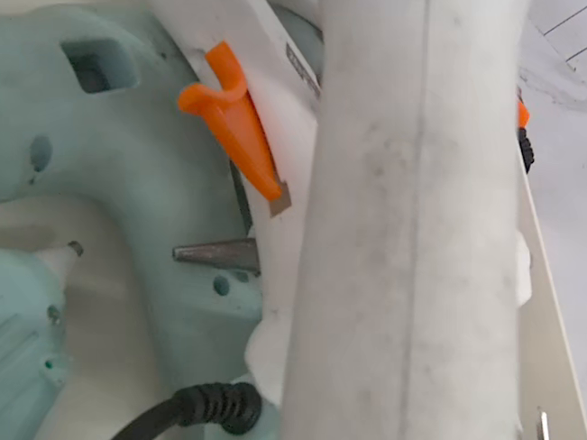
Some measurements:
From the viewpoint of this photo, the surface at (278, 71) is 159 millimeters away.
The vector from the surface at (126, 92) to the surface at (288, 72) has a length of 42 millimeters.
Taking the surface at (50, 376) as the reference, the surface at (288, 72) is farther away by 27 millimeters.
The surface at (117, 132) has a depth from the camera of 162 millimeters.
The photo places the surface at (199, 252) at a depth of 165 millimeters.
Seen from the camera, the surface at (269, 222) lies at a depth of 161 millimeters.
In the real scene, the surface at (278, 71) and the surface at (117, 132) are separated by 43 millimeters, point to point.
